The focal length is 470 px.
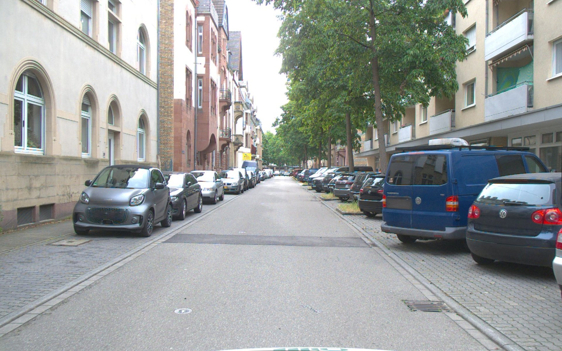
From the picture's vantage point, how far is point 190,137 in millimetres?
31700

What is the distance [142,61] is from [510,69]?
57.2 feet

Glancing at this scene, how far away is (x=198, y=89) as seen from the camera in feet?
109

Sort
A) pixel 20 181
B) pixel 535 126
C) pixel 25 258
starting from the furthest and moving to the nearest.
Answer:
pixel 535 126
pixel 20 181
pixel 25 258

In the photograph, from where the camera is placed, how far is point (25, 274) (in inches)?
264

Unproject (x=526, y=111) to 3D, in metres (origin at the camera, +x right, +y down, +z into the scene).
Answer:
(8.50, -2.06, 16.66)

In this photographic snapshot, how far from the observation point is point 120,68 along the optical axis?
709 inches

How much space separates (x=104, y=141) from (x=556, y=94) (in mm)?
16337

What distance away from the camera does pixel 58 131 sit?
42.5 ft

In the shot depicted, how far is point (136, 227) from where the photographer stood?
10.3 meters

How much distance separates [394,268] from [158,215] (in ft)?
19.7

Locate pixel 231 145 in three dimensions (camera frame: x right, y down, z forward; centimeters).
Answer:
(-644, -302, 5594)

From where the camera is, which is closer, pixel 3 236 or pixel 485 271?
pixel 485 271

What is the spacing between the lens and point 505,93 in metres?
20.5

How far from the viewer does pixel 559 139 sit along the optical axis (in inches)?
682

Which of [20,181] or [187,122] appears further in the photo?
[187,122]

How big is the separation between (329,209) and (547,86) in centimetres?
949

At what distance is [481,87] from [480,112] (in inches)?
48.6

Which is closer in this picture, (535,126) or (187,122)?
(535,126)

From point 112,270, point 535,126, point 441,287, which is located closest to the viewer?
point 441,287

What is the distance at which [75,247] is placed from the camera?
358 inches

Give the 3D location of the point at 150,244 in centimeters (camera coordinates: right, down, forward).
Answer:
(-273, 140, 959)

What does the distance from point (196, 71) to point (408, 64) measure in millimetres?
19289
